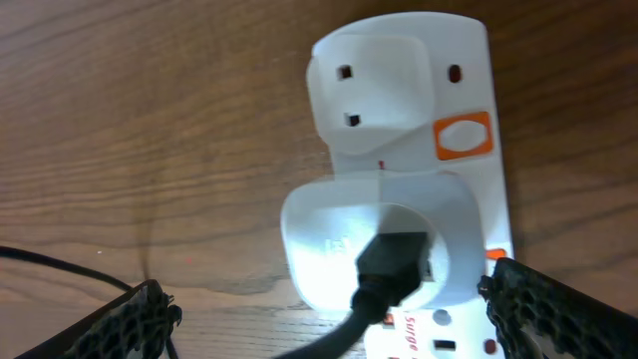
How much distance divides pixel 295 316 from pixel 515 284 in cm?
13.7

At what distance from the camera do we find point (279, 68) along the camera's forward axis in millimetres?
166

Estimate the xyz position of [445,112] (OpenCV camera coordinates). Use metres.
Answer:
(0.048, -0.024, 0.119)

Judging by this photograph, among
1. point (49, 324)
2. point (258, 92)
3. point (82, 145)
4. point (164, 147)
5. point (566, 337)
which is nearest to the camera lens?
point (566, 337)

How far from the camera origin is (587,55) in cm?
12.3

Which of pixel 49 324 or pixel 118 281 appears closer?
pixel 118 281

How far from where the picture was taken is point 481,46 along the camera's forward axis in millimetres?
116

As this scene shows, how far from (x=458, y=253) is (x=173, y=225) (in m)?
0.176

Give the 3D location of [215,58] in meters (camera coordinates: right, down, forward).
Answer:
(-0.055, -0.066, 0.178)

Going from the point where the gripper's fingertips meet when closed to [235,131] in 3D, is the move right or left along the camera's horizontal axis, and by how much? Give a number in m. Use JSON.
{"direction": "left", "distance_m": 0.045}

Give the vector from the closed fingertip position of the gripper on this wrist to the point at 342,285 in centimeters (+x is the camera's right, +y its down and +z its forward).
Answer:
(0.9, 0.2, 1.7)

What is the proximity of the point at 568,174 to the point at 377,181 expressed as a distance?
0.087 meters

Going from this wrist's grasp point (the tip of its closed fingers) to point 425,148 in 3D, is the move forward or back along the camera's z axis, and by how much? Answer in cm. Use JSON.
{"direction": "forward", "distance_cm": 2.8}

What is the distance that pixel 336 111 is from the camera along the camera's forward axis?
130 mm

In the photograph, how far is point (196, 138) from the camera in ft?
0.628

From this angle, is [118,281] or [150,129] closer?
[150,129]

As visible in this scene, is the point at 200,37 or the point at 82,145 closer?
the point at 200,37

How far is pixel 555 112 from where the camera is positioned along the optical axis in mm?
129

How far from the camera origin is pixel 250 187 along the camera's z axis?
185mm

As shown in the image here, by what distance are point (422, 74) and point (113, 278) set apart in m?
0.252

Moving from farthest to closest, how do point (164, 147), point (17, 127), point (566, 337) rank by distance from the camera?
point (17, 127), point (164, 147), point (566, 337)

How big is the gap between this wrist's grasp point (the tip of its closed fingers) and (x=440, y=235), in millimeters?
41

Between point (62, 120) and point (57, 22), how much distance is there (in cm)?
6.5

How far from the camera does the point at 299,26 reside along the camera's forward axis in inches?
6.26

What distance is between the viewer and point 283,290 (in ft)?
0.621

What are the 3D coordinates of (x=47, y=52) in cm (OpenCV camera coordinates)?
(-18.6, -8.7, 22.2)

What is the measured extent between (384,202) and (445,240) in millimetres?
21
